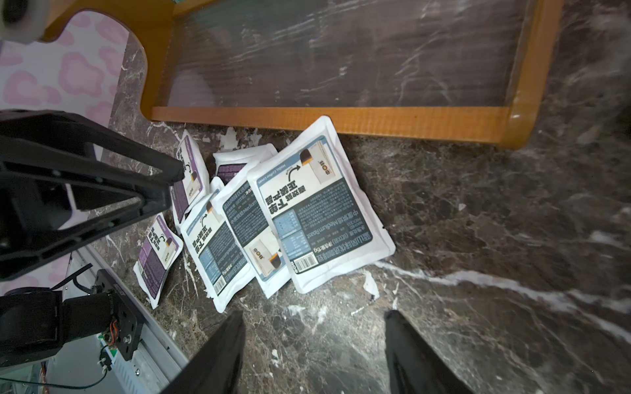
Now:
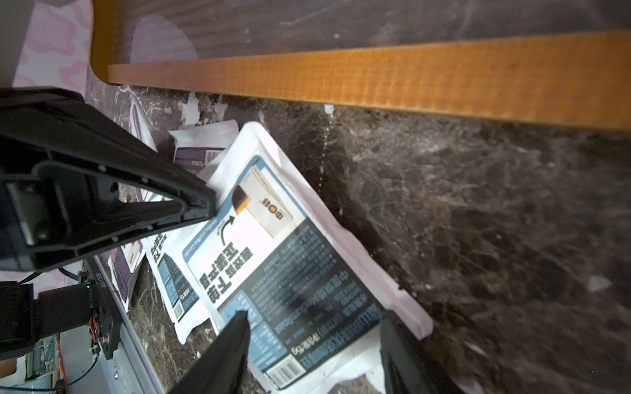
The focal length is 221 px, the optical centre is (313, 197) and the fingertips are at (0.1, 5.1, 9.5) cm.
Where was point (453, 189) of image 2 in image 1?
[401, 173]
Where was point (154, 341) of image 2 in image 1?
[185, 326]
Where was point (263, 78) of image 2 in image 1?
[297, 119]
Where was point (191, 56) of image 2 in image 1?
[230, 104]
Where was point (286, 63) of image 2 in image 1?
[312, 112]
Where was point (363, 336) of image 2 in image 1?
[356, 248]
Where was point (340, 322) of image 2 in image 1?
[346, 238]
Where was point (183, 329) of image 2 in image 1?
[223, 299]
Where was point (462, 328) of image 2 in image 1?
[411, 243]
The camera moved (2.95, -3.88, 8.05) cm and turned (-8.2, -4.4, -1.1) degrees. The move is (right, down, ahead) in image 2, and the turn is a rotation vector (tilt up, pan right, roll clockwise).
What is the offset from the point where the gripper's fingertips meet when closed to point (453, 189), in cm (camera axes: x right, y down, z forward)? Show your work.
In image 1: (401, 173)
Lens distortion: small
Corrected for the turn = (401, 173) rotated by (8.2, 4.4, 1.1) degrees = (425, 141)
Disparity in y = 141 - 189 = -48 px
Pixels from centre = 141 - 197 = -56 px
Depth = (focal length × move down - pixels from centre × move ahead) / disparity = (221 × (-3.88) - (-56) × 8.05) / (-48) = (-857.48 - (-450.8)) / (-48) = -406.68 / (-48) = 8.5 cm
Right of the camera = (x - centre x) × depth / focal length = (453 - 313) × 8.5 / 221 = 5.4 cm
Down from the camera = (y - centre y) × depth / focal length = (189 - 197) × 8.5 / 221 = -0.3 cm
Offset = (right, down, depth) - fingertips = (5.4, -0.3, 8.5) - (0.1, 5.1, 9.5) = (5.3, -5.4, -1.0) cm
Between the fingers? no
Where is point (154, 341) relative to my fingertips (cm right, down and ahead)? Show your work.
In image 1: (185, 326)
Lens distortion: small
Corrected for the turn = (185, 326) rotated by (8.2, 4.4, 1.1) degrees = (212, 281)
Disparity in y = 281 - 341 = -60 px
Pixels from centre = 281 - 197 = 84 px
Depth = (focal length × move down - pixels from centre × move ahead) / disparity = (221 × (-3.88) - 84 × 8.05) / (-60) = (-857.48 - 676.2) / (-60) = -1533.68 / (-60) = 25.6 cm
Right of the camera ≈ -18.4 cm
Down from the camera ≈ 15.6 cm
Offset = (right, down, depth) - fingertips = (-18.4, 15.6, 25.6) - (0.1, 5.1, 9.5) = (-18.5, 10.5, 16.1) cm
Between the fingers? no
